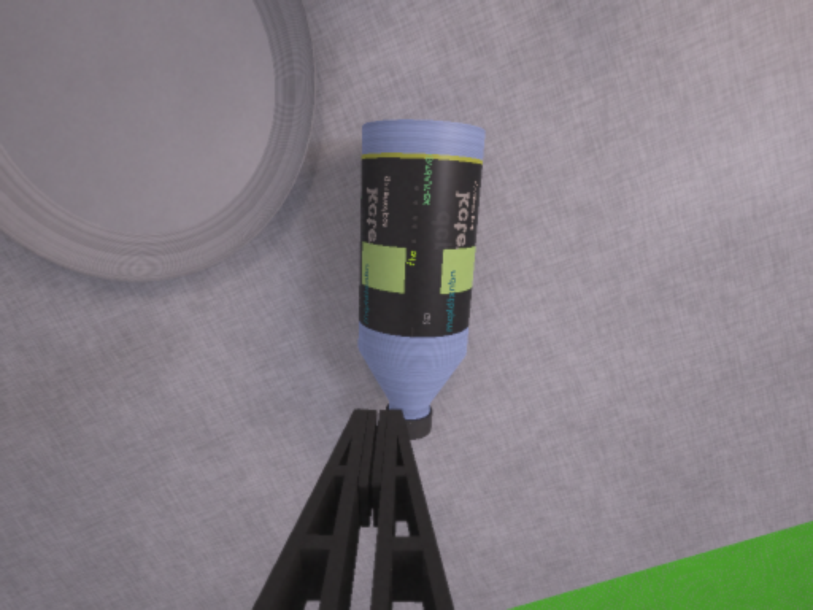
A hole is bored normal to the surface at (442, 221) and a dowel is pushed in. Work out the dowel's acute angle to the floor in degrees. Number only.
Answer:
70
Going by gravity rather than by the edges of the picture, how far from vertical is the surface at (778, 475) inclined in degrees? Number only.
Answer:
90
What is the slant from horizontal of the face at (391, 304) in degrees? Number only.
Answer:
22
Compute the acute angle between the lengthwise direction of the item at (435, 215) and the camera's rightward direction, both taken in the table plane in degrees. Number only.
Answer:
87
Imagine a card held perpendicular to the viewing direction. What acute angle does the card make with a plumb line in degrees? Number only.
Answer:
75
